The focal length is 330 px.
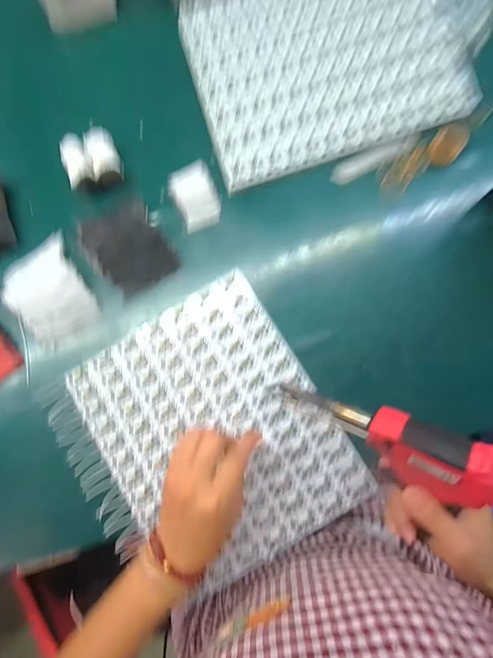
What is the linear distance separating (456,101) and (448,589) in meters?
0.498

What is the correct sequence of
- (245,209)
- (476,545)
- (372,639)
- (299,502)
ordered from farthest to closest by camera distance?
(245,209), (299,502), (476,545), (372,639)

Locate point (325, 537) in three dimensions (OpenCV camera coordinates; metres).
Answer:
(0.090, 0.249, 0.366)

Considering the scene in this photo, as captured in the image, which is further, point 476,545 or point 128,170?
point 128,170

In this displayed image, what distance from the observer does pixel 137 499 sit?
0.340 metres

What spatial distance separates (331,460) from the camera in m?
0.352

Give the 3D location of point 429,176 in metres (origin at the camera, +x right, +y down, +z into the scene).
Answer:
(0.207, -0.170, 0.423)

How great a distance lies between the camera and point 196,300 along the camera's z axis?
39.1 centimetres

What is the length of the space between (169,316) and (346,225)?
23.7 centimetres

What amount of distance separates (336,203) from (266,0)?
263mm

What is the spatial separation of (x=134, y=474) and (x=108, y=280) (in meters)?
0.229

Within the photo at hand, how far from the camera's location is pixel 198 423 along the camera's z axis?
0.359 metres

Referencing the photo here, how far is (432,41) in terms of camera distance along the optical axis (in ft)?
1.458

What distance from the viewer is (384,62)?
44.1 cm

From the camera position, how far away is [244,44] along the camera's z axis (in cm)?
44.8

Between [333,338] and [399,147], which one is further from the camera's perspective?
[399,147]

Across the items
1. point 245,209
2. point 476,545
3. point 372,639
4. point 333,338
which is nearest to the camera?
point 372,639

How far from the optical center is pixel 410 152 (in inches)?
16.85

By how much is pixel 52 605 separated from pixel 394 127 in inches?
38.12

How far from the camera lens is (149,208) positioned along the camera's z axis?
418 mm

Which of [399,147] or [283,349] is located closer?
[283,349]

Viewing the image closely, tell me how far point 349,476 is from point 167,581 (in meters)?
0.211

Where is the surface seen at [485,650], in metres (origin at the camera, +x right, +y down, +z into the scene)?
(0.149, 0.203, 0.194)
